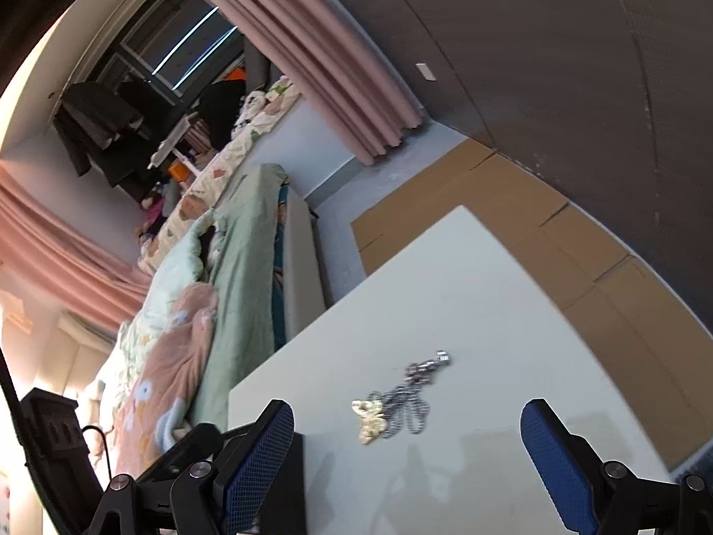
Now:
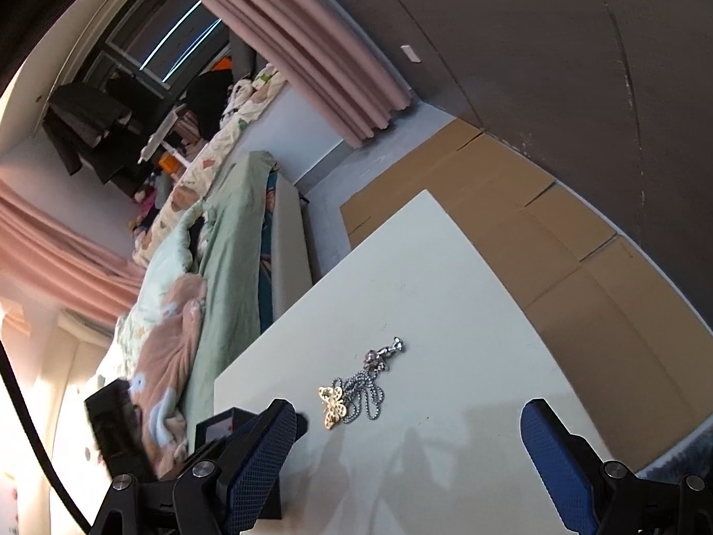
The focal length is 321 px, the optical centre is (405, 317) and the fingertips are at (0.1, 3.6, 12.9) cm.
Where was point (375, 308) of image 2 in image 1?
[414, 322]
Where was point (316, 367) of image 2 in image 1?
[349, 380]
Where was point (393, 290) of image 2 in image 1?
[433, 303]
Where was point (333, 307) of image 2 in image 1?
[366, 320]
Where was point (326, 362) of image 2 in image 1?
[363, 375]
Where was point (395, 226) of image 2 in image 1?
[431, 240]
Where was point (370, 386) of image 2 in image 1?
[412, 399]
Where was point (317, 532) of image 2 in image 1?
out of view
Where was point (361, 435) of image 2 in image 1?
[402, 450]
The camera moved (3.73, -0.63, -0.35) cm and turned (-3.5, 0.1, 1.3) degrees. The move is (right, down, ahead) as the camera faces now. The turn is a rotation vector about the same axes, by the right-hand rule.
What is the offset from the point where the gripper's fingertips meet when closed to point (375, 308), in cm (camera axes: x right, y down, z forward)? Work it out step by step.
In image 1: (414, 322)
Lens distortion: small
Without the rotation = (414, 322) rotated by (3.5, -0.1, -1.3) degrees = (413, 302)
Parallax in x = 413 - 375 = 38 px
Pixels from centre = 413 - 405 = 8 px
Depth = (focal length * move right - pixels from centre * move ahead) / parallax = (321 * 3.73 - 8 * (-0.35)) / 38 = (1197.33 - (-2.8)) / 38 = 1200.13 / 38 = 31.6 cm
Right of the camera = (x - centre x) * depth / focal length = (375 - 405) * 31.6 / 321 = -3.0 cm
Down from the camera = (y - centre y) * depth / focal length = (308 - 317) * 31.6 / 321 = -0.9 cm
From the fingertips = (right, down, depth) - fingertips = (-3.0, -0.9, 31.6) - (0.1, 3.6, 12.9) = (-3.1, -4.5, 18.7) cm
Would closing now pinch that exact spot? no
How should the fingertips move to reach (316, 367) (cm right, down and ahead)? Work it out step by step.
In image 1: (349, 380)
Lens distortion: too large to triangulate
Depth ~ 32.6 cm
Right of the camera ~ -9.4 cm
Down from the camera ~ 5.2 cm
From the fingertips = (right, down, depth) - fingertips = (-9.4, 5.2, 32.6) - (0.1, 3.6, 12.9) = (-9.5, 1.6, 19.7) cm
Would closing now pinch that exact spot? no
